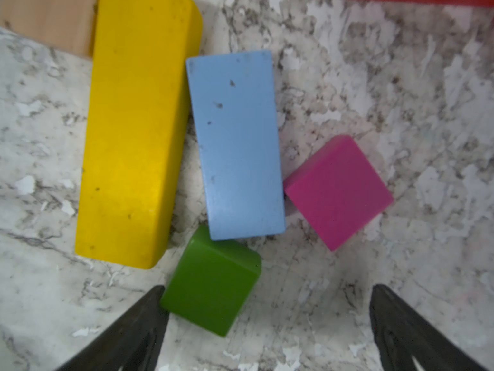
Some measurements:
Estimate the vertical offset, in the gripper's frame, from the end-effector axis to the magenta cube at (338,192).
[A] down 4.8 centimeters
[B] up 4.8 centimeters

B

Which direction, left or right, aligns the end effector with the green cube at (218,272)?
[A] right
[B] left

B

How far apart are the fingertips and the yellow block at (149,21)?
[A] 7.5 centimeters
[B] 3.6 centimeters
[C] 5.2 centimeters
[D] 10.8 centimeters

D

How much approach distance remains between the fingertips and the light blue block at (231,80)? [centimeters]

1.6 centimeters

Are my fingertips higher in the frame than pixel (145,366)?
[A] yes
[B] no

A

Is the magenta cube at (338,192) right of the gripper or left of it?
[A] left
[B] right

B

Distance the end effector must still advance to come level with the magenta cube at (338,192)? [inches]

0.2 inches

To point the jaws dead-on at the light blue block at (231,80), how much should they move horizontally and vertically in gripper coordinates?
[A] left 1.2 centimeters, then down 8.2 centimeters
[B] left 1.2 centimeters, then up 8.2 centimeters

B

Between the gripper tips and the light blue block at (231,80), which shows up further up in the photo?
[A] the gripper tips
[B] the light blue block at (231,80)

B

